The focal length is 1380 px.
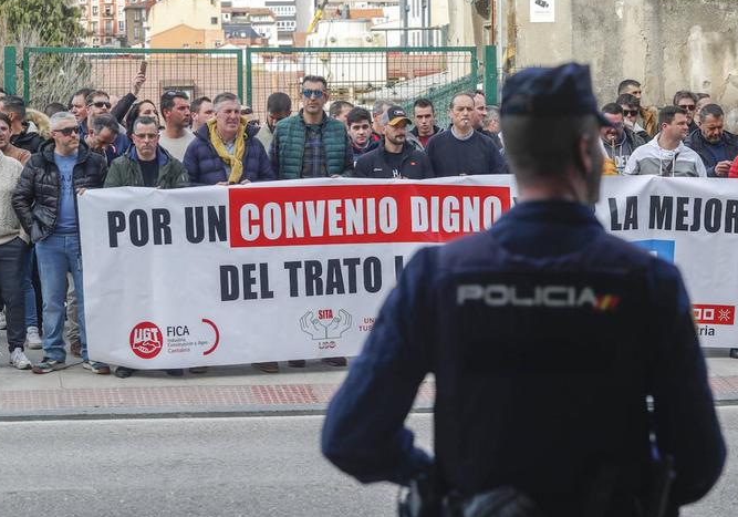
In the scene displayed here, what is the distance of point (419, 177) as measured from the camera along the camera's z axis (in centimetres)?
1088

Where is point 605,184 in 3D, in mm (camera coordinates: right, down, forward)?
(1847, -578, 10784)

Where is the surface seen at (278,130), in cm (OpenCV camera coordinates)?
(-72, -102, 1103)

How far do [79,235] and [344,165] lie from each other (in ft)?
7.10

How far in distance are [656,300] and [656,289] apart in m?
0.02

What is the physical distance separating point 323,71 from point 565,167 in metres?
12.5

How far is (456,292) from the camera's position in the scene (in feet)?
9.15

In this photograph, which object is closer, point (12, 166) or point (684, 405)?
point (684, 405)

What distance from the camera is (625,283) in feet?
9.06

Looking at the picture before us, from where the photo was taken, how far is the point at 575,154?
110 inches

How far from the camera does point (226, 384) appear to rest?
10071 mm

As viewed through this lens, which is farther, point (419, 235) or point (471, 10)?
point (471, 10)

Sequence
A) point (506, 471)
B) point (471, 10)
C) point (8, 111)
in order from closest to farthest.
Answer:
point (506, 471) → point (8, 111) → point (471, 10)

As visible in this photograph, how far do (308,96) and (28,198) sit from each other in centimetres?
227

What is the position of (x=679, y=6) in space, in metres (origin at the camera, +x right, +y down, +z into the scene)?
(4.20, -3.40, 18.64)

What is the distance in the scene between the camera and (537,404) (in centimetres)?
272

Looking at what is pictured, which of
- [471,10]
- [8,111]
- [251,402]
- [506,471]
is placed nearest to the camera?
[506,471]

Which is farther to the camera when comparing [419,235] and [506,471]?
[419,235]

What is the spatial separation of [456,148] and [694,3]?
862 centimetres

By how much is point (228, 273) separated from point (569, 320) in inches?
300

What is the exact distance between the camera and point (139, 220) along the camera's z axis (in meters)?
10.1

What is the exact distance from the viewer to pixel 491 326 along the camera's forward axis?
9.06ft

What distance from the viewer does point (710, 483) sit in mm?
2854
